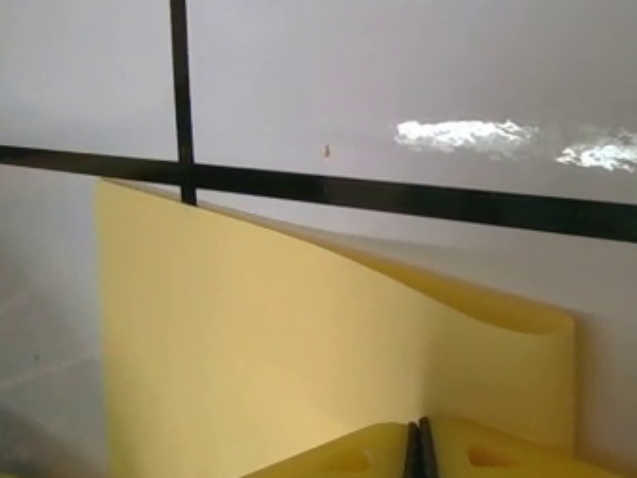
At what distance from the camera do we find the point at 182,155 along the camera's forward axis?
12.1cm

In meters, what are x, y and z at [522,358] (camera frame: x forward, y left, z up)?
(0.083, -0.023, -0.013)

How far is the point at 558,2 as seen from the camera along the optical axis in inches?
2.91

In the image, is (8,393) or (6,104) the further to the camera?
(8,393)

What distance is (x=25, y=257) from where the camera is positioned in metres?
0.162

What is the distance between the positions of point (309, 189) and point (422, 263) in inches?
0.80

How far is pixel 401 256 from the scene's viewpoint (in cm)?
9.5

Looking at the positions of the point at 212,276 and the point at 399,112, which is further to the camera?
the point at 212,276

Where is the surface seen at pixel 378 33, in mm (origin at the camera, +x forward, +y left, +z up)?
(90, -7, 25)

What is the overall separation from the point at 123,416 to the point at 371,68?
0.289ft

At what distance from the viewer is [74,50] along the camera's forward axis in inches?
5.37

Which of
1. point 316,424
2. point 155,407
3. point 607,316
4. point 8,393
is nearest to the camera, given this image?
point 607,316

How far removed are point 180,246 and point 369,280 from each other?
4.0cm

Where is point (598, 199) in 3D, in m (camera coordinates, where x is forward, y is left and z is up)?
(0.075, -0.029, 0.004)

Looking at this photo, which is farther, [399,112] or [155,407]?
[155,407]

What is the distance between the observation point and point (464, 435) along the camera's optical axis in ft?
0.274

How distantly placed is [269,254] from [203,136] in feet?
0.071

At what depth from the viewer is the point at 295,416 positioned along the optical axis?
11.3 centimetres

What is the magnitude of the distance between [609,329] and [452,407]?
2.3 cm

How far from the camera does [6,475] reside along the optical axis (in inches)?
7.39

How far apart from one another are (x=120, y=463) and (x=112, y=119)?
66 mm

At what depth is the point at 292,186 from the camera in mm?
105

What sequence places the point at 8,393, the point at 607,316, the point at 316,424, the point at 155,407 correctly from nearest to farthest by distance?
the point at 607,316
the point at 316,424
the point at 155,407
the point at 8,393
